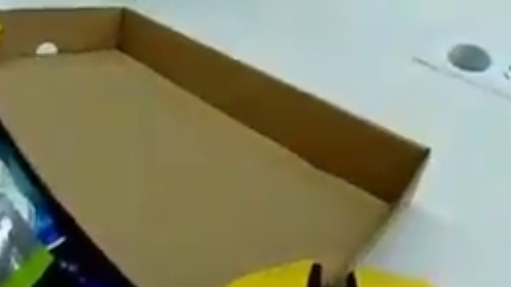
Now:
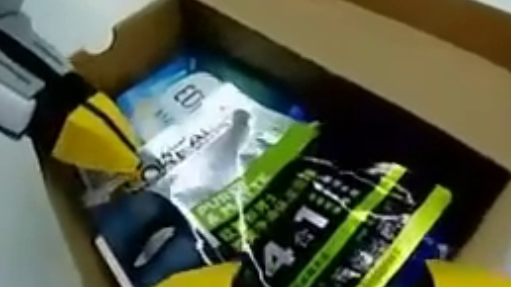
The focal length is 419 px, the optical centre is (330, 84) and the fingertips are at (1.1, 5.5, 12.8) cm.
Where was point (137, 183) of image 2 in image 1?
out of view
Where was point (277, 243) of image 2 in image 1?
out of view
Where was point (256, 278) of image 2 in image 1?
out of view
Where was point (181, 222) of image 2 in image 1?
out of view
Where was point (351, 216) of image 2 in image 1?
out of view
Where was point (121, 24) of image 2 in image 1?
out of view
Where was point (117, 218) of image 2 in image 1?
out of view
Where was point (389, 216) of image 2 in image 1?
out of view
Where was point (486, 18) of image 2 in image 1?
[283, 100]
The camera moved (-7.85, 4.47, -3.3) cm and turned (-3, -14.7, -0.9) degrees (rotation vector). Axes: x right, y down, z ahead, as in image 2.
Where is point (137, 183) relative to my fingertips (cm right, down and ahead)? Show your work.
In image 1: out of view, so can't triangulate
Depth ≈ 20.4 cm
Right of the camera ≈ -10.4 cm
Down from the camera ≈ 5.3 cm
Offset = (right, down, depth) − fingertips = (-10.4, 5.3, 20.4) − (1.1, 5.5, 12.8) = (-11.5, -0.2, 7.6) cm
Between the fingers? no
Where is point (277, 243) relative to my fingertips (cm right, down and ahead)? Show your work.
In image 1: out of view, so can't triangulate
Depth ≈ 16.3 cm
Right of the camera ≈ -2.2 cm
Down from the camera ≈ 6.6 cm
Offset = (right, down, depth) − fingertips = (-2.2, 6.6, 16.3) − (1.1, 5.5, 12.8) = (-3.3, 1.1, 3.5) cm
Between the fingers? no
